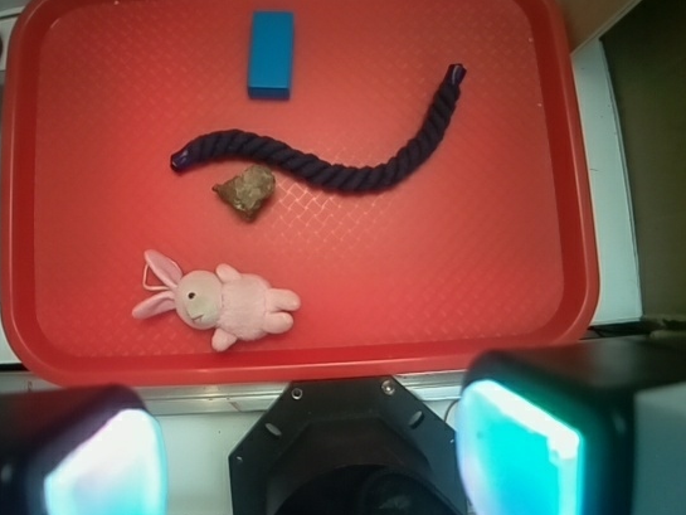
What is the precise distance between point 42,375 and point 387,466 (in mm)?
230

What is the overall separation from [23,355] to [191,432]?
125 millimetres

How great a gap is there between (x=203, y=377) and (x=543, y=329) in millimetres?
237

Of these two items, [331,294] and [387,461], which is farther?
[331,294]

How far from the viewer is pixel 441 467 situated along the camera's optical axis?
255mm

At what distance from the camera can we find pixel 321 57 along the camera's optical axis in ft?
0.98

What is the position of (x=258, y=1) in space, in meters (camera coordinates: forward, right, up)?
(0.299, -0.062, 0.190)

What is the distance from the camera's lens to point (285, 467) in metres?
0.23

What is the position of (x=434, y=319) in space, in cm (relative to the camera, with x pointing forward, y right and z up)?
(29.3, 6.4, -4.3)

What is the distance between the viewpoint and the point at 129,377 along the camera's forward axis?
0.26 meters

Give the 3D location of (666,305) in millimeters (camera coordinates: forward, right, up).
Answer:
(296, 234, -34)

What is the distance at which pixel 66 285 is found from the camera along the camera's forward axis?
0.27 metres

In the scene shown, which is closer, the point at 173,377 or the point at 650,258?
the point at 173,377

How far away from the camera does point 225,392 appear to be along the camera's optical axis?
274 mm

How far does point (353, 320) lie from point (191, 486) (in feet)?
0.52

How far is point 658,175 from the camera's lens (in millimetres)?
297

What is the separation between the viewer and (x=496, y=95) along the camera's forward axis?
0.31 m

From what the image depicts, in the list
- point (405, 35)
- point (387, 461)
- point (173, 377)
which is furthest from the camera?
point (405, 35)

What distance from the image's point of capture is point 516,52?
316 mm

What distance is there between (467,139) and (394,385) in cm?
18.2

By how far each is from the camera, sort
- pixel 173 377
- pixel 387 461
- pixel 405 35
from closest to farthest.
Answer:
pixel 387 461 → pixel 173 377 → pixel 405 35

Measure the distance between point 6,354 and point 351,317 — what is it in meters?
0.25
